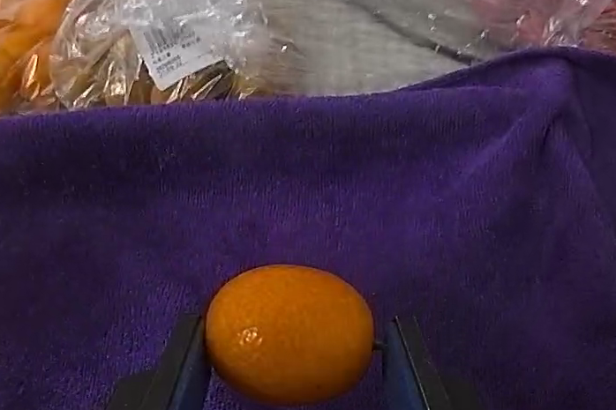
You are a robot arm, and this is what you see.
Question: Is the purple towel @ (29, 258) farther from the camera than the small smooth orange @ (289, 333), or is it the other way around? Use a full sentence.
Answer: Between the purple towel @ (29, 258) and the small smooth orange @ (289, 333), the greater distance from the camera belongs to the purple towel.

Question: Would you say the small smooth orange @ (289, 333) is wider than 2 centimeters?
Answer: yes

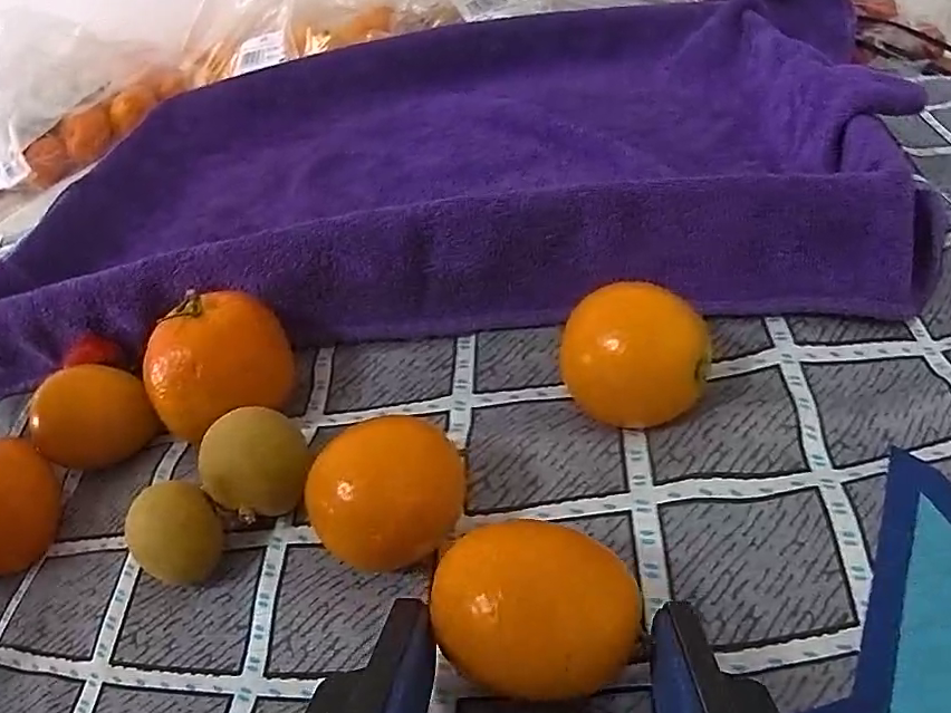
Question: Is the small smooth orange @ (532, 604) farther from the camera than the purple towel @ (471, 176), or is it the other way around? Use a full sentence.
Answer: Between the small smooth orange @ (532, 604) and the purple towel @ (471, 176), the greater distance from the camera belongs to the purple towel.

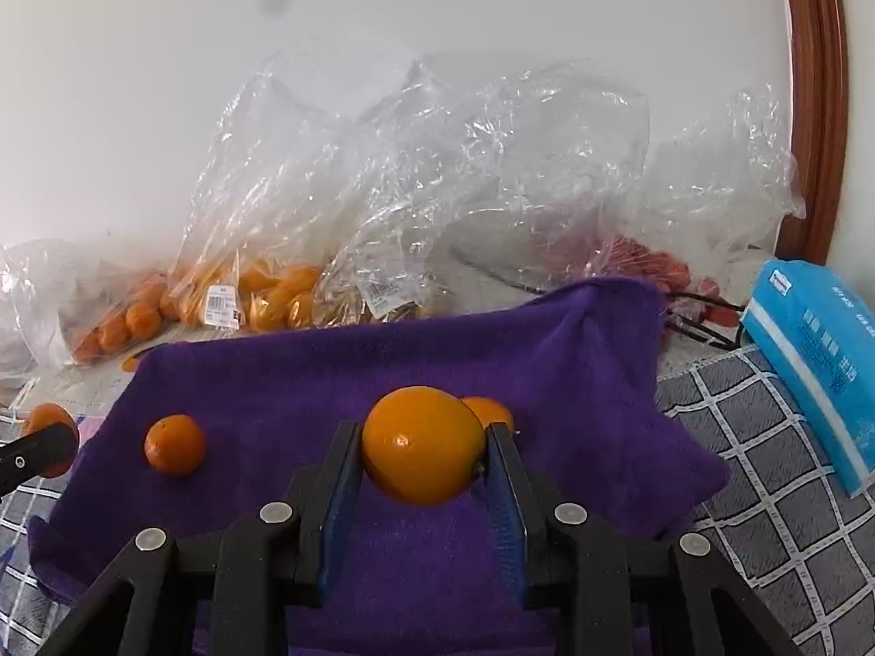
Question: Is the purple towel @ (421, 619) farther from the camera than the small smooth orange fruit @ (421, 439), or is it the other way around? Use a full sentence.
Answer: Between the purple towel @ (421, 619) and the small smooth orange fruit @ (421, 439), the greater distance from the camera belongs to the purple towel.

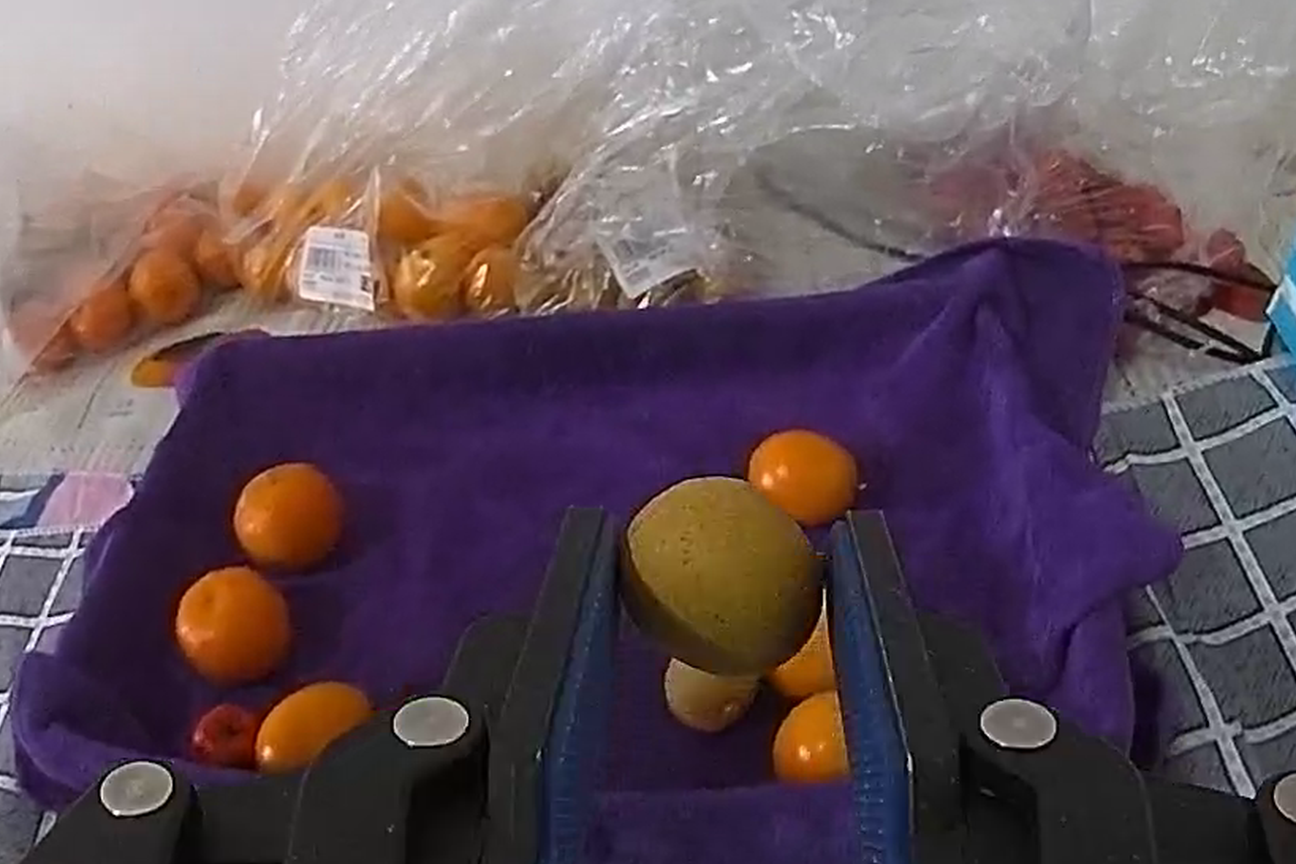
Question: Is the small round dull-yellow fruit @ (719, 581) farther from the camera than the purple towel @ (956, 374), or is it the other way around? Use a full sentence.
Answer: Between the small round dull-yellow fruit @ (719, 581) and the purple towel @ (956, 374), the greater distance from the camera belongs to the purple towel.

